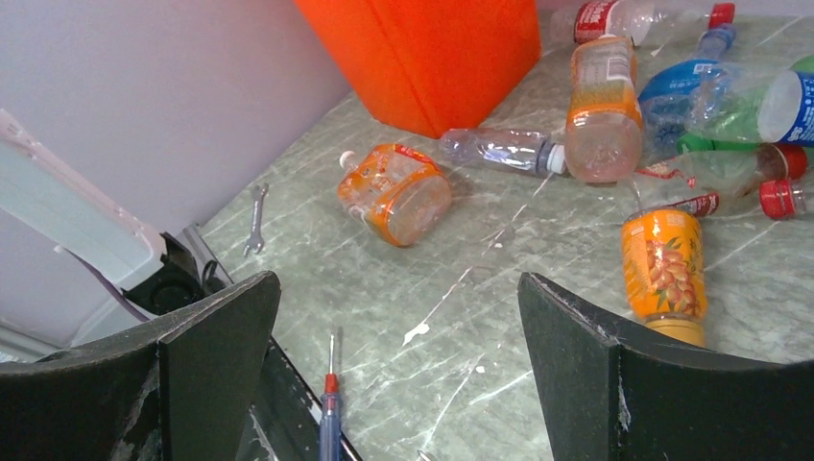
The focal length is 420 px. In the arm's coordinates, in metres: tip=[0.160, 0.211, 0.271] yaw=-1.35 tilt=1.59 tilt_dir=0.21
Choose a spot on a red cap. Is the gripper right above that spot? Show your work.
Red cap: at (776, 189)
Where the gripper would land: (542, 451)
Gap right in the image ≈ 0.241 m
Gap up in the image ≈ 0.175 m
Image right, in the arm's axes = (cos(yaw), sin(yaw)) = (cos(-1.35), sin(-1.35)) = (0.219, -0.976)
Image up, in the arm's axes = (-sin(yaw), cos(yaw)) = (0.976, 0.219)
Move = gap right · image right + gap up · image up = 0.241 · (0.219, -0.976) + 0.175 · (0.976, 0.219) = (0.224, -0.197) m
Target = tip + move = (0.160, 0.211) + (0.224, -0.197) = (0.384, 0.014) m
Length of the move = √(0.224² + (-0.197)²) = 0.298 m
Lined up (within 0.02 m)? 0.298 ≥ 0.02, so no
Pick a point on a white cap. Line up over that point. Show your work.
White cap: at (555, 165)
Where the gripper would land: (542, 451)
Gap right in the image ≈ 0.077 m
Gap up in the image ≈ 0.282 m
Image right, in the arm's axes = (cos(yaw), sin(yaw)) = (cos(-1.35), sin(-1.35)) = (0.219, -0.976)
Image up, in the arm's axes = (-sin(yaw), cos(yaw)) = (0.976, 0.219)
Move = gap right · image right + gap up · image up = 0.077 · (0.219, -0.976) + 0.282 · (0.976, 0.219) = (0.292, -0.013) m
Target = tip + move = (0.160, 0.211) + (0.292, -0.013) = (0.452, 0.198) m
Length of the move = √(0.292² + (-0.013)²) = 0.292 m
Lined up already (within 0.02 m)? 0.292 ≥ 0.02, so no
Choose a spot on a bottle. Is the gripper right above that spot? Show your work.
Bottle: at (394, 191)
Where the gripper would land: (542, 451)
Gap right in the image ≈ -0.105 m
Gap up in the image ≈ 0.273 m
Image right, in the arm's axes = (cos(yaw), sin(yaw)) = (cos(-1.35), sin(-1.35)) = (0.219, -0.976)
Image up, in the arm's axes = (-sin(yaw), cos(yaw)) = (0.976, 0.219)
Move = gap right · image right + gap up · image up = -0.105 · (0.219, -0.976) + 0.273 · (0.976, 0.219) = (0.243, 0.162) m
Target = tip + move = (0.160, 0.211) + (0.243, 0.162) = (0.403, 0.373) m
Length of the move = √(0.243² + 0.162²) = 0.292 m
Lined up (within 0.02 m)? 0.292 ≥ 0.02, so no
